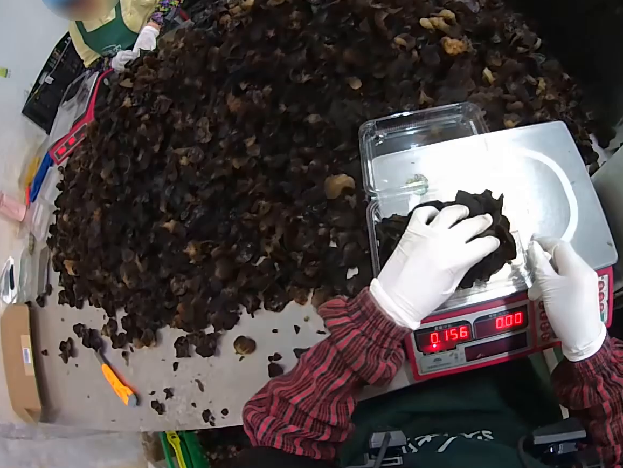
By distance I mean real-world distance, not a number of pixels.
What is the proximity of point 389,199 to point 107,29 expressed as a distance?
144.0 cm

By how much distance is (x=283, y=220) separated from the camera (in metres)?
0.554

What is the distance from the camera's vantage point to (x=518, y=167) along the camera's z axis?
357 millimetres

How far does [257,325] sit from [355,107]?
1.310 feet

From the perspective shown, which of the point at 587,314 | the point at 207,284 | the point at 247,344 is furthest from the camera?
the point at 207,284

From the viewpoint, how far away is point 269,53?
49.8 centimetres

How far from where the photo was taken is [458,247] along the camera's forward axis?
0.935 ft

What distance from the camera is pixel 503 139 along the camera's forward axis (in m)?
0.373

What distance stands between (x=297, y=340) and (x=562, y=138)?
0.503 meters

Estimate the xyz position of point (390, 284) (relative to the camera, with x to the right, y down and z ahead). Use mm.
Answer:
(72, 47, 297)

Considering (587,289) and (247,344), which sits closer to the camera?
(587,289)

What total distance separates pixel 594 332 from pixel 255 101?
1.901 ft

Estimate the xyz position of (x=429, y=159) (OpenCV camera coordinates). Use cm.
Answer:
(15.4, -9.9, 40.9)

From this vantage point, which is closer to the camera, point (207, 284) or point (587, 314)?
point (587, 314)

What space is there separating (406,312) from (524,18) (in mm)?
657

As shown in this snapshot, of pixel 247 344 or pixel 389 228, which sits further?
pixel 247 344

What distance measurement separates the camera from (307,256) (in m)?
0.517

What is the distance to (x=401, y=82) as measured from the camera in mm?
466

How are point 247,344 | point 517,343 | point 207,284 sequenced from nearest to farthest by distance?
1. point 517,343
2. point 247,344
3. point 207,284

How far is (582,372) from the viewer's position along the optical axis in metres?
0.217

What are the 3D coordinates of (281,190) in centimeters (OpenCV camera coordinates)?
(-5.3, -7.3, 56.2)

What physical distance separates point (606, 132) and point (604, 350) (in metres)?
0.445

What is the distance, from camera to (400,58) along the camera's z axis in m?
0.447
